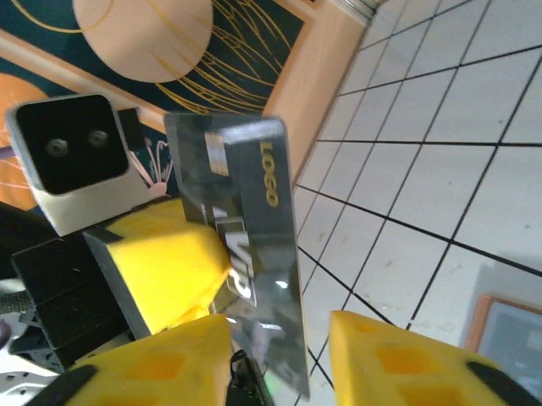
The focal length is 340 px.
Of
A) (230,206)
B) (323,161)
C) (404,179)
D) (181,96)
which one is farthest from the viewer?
(181,96)

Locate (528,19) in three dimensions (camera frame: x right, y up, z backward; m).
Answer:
(0.258, 0.188, -0.334)

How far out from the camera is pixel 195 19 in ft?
2.173

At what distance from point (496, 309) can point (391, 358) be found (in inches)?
9.15

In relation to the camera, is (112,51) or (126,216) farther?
(112,51)

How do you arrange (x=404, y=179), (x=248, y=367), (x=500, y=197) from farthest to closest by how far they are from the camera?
(x=248, y=367)
(x=404, y=179)
(x=500, y=197)

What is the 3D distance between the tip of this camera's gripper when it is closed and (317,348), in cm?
37.1

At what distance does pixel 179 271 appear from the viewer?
0.355 feet

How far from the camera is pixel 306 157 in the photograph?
699 mm

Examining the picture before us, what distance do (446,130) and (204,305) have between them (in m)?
0.359

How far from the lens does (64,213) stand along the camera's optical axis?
6.03 inches

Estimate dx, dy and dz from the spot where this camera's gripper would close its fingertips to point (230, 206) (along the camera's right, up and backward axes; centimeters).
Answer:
(-1.4, 3.4, -0.3)

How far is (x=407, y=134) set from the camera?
43.3 cm

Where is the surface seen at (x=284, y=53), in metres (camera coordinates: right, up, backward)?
(0.031, 0.332, -0.723)

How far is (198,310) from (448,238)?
0.279 meters

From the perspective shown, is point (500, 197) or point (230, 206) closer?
point (230, 206)

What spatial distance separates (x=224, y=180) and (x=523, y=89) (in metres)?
0.341

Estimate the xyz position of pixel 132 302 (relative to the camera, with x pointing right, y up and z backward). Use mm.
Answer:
(-48, -33, -116)

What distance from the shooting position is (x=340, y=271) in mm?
449

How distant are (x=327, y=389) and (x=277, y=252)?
35.9 centimetres

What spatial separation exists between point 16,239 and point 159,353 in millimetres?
184

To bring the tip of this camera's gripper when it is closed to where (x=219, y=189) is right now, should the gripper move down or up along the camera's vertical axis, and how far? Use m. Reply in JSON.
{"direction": "up", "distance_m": 0.040}

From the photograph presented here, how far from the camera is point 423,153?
15.43 inches

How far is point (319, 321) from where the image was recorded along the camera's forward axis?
0.445m

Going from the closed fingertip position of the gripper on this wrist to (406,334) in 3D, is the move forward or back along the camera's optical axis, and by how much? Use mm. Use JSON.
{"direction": "back", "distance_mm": 19}

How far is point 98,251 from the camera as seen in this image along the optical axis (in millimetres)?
129

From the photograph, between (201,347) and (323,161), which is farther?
(323,161)
